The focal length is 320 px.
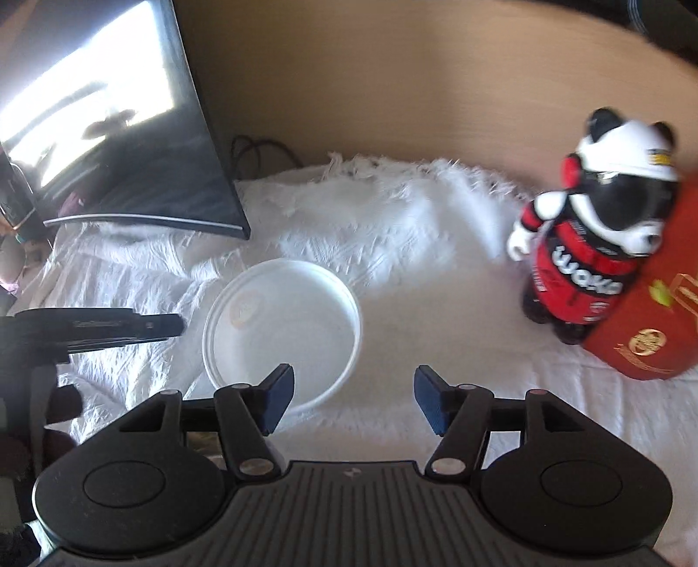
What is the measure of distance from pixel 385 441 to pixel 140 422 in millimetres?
254

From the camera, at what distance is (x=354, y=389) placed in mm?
314

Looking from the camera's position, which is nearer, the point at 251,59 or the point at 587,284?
the point at 587,284

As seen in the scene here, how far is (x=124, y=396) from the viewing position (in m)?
0.32

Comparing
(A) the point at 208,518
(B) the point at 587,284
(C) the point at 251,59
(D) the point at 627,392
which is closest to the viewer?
(A) the point at 208,518

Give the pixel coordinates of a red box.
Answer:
(655, 305)

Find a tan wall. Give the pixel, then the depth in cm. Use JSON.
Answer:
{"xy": [393, 87], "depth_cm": 28.7}

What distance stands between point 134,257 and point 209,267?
0.15 m

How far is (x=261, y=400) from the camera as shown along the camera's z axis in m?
0.09

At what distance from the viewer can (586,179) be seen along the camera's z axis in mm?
169

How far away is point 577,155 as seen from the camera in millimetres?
171

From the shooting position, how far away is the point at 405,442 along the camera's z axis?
279 millimetres

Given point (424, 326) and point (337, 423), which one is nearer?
point (337, 423)

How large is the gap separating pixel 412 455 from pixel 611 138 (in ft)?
0.97

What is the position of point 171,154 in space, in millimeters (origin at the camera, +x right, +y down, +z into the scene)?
(-194, -144, 289)

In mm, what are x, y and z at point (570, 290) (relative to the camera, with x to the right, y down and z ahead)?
(183, 0, 237)

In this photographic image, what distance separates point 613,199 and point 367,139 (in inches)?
10.50

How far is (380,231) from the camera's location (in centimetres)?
35.6

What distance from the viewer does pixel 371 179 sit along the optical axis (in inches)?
13.55
